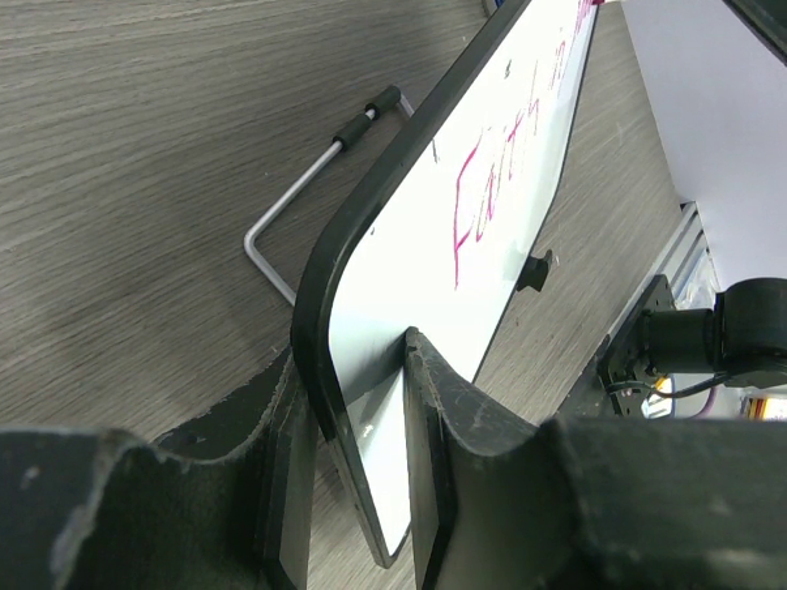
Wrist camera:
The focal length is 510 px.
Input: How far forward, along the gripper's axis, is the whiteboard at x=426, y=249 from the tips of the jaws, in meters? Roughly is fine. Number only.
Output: 0.01
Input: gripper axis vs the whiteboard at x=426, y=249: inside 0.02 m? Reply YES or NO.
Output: NO
